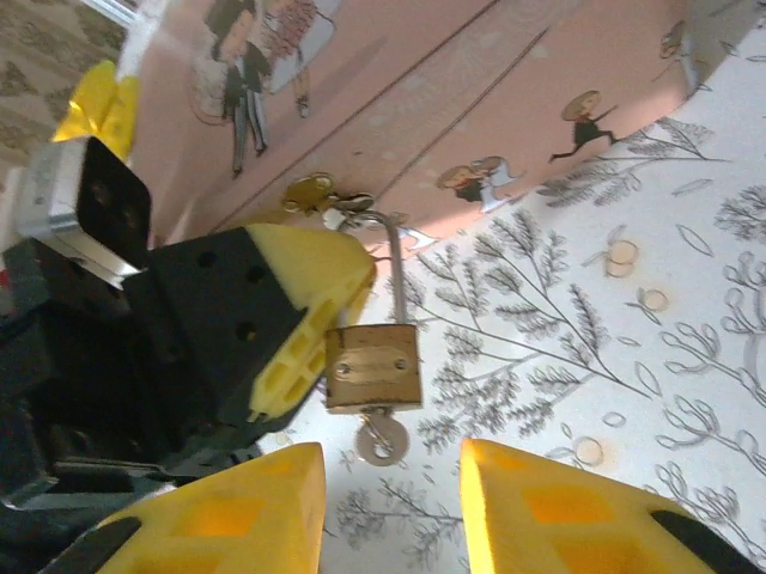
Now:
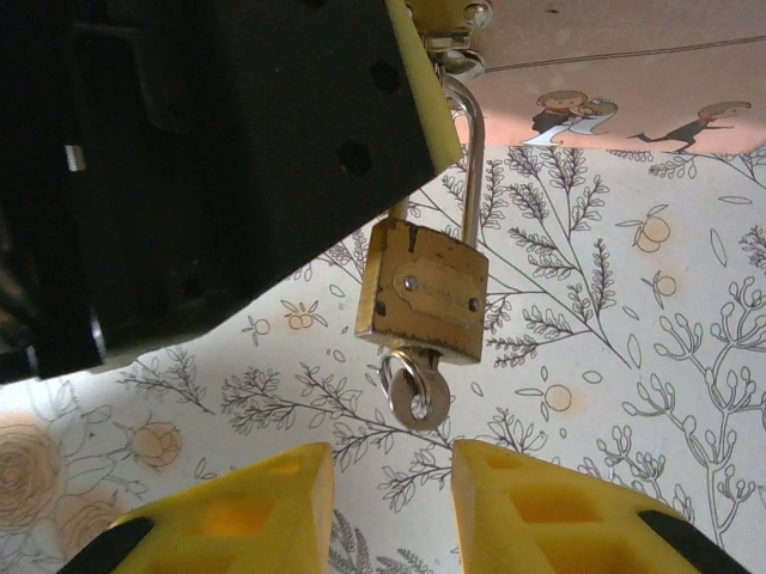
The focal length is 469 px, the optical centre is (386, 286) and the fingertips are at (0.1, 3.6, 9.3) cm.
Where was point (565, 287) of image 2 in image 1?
[557, 341]
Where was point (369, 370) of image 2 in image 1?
[425, 470]
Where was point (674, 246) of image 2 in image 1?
[647, 260]
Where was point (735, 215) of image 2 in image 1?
[697, 201]
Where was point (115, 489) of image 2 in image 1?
out of view
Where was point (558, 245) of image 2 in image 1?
[538, 306]
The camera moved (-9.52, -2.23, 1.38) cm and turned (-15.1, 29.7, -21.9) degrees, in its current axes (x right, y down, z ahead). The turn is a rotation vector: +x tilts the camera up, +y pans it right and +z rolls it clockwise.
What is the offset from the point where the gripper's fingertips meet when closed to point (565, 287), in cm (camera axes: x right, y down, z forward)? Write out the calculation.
Same point in image 1: (557, 341)
Lens distortion: small
Corrected for the turn = (557, 341) rotated by (15.1, -29.7, 21.9) degrees = (303, 229)
Disparity in x = 303 - 565 = -262 px
Pixels from centre = 303 - 386 = -83 px
Depth = (focal length · move right - pixels from centre · move ahead) / disparity = (469 · (-9.52) - (-83) · 1.38) / (-262) = (-4464.88 - (-114.54)) / (-262) = -4350.34 / (-262) = 16.6 cm
Right of the camera = (x - centre x) · depth / focal length = (565 - 386) · 16.6 / 469 = 6.3 cm
Down from the camera = (y - centre y) · depth / focal length = (287 - 286) · 16.6 / 469 = 0.0 cm
Offset = (right, down, depth) - fingertips = (6.3, 0.0, 16.6) - (0.1, 3.6, 9.3) = (6.2, -3.6, 7.3) cm
Would closing now pinch that exact spot? no
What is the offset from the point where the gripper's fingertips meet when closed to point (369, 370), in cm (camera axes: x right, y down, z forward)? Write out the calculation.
Same point in image 1: (425, 470)
Lens distortion: small
Corrected for the turn = (425, 470) rotated by (15.1, -29.7, 21.9) degrees = (123, 305)
Disparity in x = 123 - 369 = -246 px
Pixels from centre = 123 - 386 = -263 px
Depth = (focal length · move right - pixels from centre · move ahead) / disparity = (469 · (-9.52) - (-263) · 1.38) / (-246) = (-4464.88 - (-362.94)) / (-246) = -4101.94 / (-246) = 16.7 cm
Right of the camera = (x - centre x) · depth / focal length = (369 - 386) · 16.7 / 469 = -0.6 cm
Down from the camera = (y - centre y) · depth / focal length = (370 - 286) · 16.7 / 469 = 3.0 cm
Offset = (right, down, depth) - fingertips = (-0.6, 3.0, 16.7) - (0.1, 3.6, 9.3) = (-0.7, -0.6, 7.4) cm
Would closing now pinch that exact spot? no
